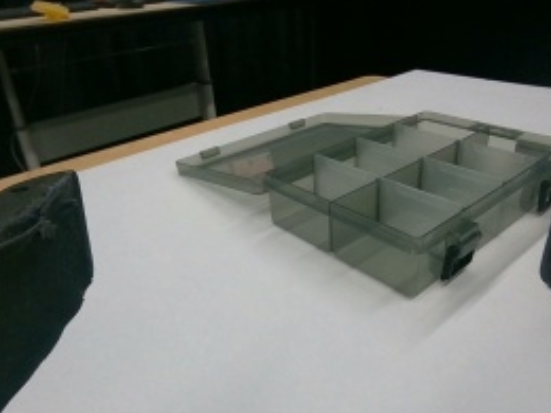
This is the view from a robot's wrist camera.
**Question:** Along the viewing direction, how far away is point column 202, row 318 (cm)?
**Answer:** roughly 25.5 centimeters

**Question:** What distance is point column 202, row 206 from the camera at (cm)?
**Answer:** roughly 38.0 centimeters

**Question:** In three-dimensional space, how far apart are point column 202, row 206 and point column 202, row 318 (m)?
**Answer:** roughly 0.140 meters

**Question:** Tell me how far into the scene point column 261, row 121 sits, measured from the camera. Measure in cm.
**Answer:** roughly 57.9 centimeters

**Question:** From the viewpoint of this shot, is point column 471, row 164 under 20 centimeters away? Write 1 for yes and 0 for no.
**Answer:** 0

